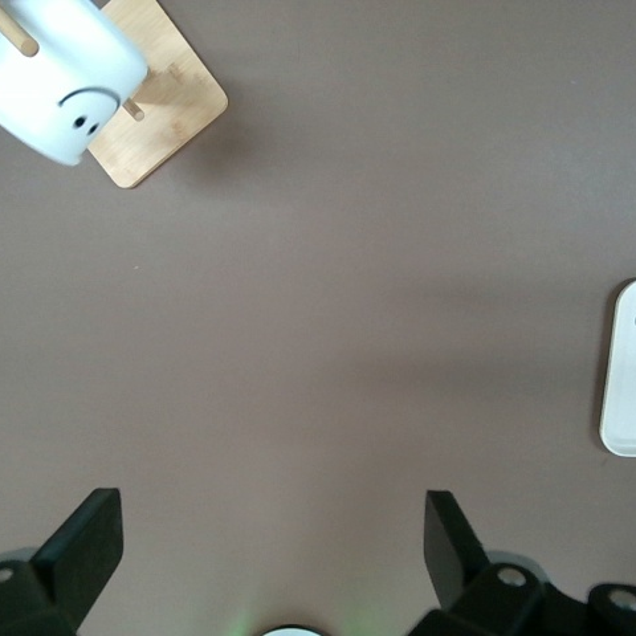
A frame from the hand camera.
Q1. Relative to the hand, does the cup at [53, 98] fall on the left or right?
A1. Left for the cup at [53, 98].

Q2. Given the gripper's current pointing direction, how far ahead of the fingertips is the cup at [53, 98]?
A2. Something like 0.154 m.

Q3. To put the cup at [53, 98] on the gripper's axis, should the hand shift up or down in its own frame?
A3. You'd move up.

